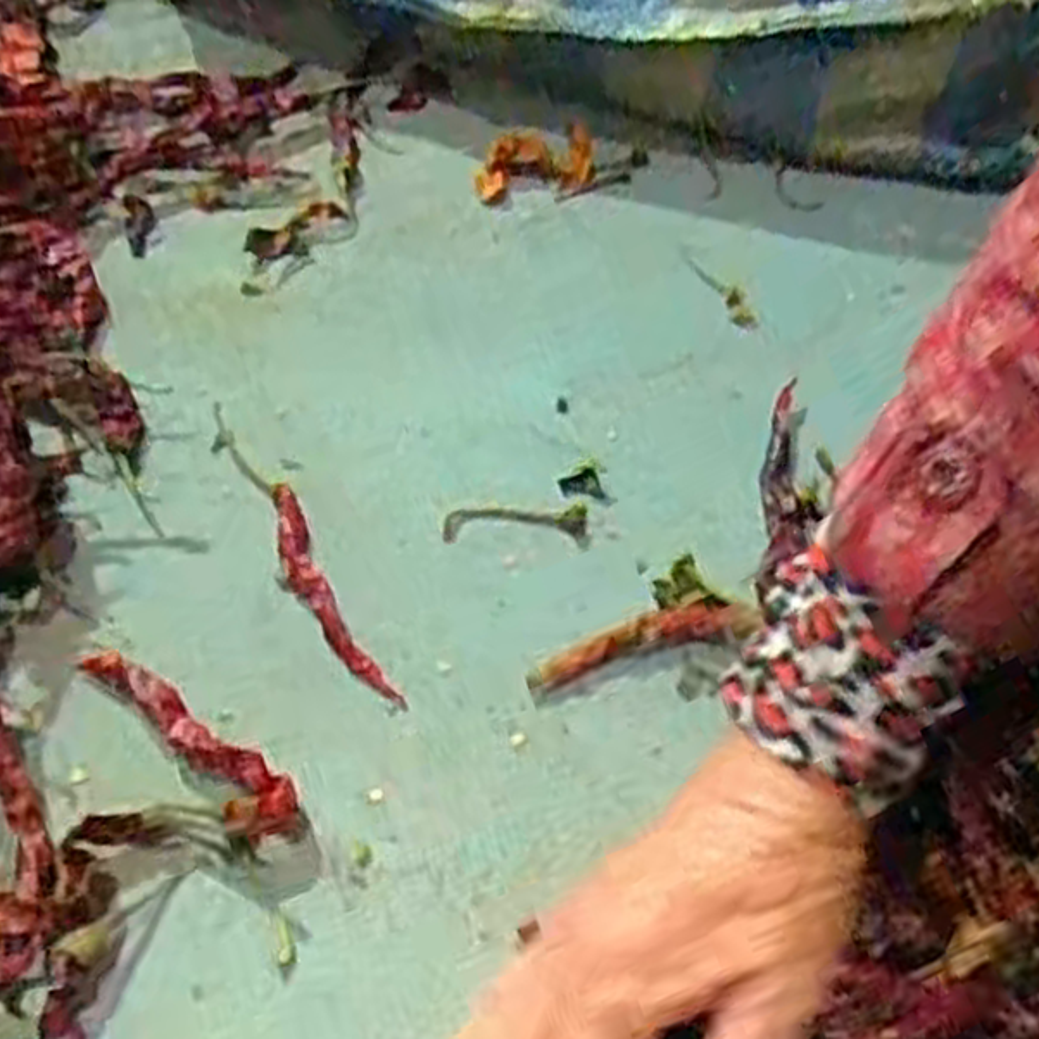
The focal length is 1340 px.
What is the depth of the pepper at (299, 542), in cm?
45.0
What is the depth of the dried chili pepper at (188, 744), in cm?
40.2
